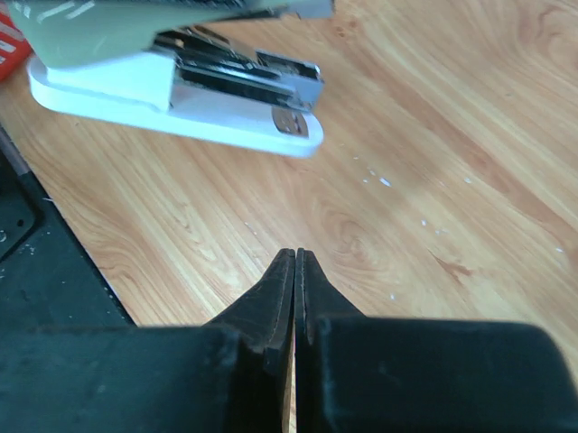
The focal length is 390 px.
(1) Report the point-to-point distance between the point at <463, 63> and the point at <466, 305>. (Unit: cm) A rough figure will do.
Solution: ~17 centimeters
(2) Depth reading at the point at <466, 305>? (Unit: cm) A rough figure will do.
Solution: ~25 centimeters
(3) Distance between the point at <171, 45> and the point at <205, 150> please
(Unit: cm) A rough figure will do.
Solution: ~18 centimeters
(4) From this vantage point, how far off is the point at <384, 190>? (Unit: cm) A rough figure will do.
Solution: ~27 centimeters
